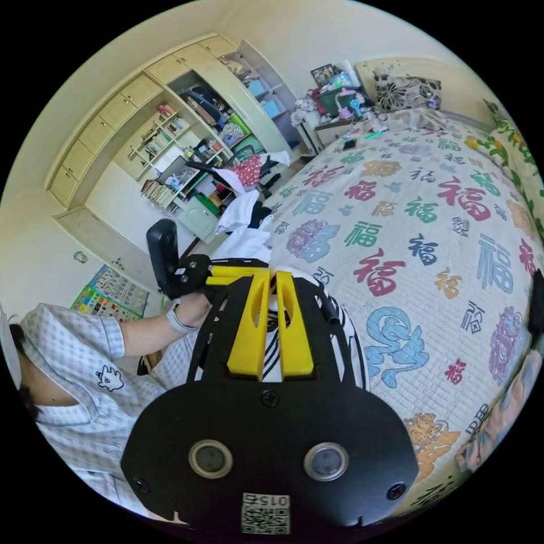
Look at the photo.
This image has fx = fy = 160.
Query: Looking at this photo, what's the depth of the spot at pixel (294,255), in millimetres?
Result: about 454 millimetres
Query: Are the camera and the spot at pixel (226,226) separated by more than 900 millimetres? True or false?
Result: false
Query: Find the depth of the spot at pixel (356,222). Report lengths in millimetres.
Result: about 382 millimetres
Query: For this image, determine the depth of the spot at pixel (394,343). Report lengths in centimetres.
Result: about 21 centimetres
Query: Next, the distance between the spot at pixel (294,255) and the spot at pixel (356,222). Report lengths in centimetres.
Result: about 20 centimetres
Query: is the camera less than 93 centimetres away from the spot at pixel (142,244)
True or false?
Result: false
